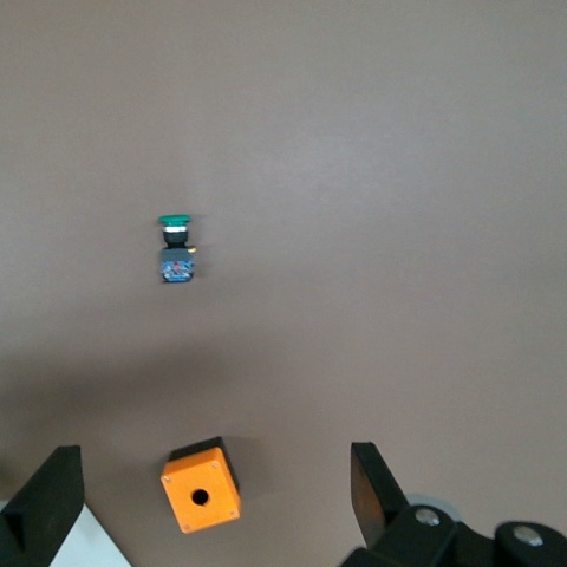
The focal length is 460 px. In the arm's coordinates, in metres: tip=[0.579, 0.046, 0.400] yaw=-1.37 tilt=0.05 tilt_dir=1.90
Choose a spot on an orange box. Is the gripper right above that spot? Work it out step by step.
Orange box: pixel (199, 478)
Going straight down, the gripper lands at: (251, 293)
Error right in the picture ≈ -0.064 m
Error up in the picture ≈ -0.213 m
Picture right, in the arm's axes = (cos(yaw), sin(yaw)) = (cos(-1.37), sin(-1.37)) = (0.199, -0.980)
Picture up, in the arm's axes = (-sin(yaw), cos(yaw)) = (0.980, 0.199)
Move = error right × picture right + error up × picture up = -0.064 × (0.199, -0.980) + (-0.213) × (0.980, 0.199) = (-0.221, 0.020) m
New position = tip + move = (0.579, 0.046) + (-0.221, 0.020) = (0.358, 0.066) m
Distance to move = √((-0.221)² + 0.020²) = 0.222 m
Lined up (within 0.02 m)? 0.222 ≥ 0.02, so no
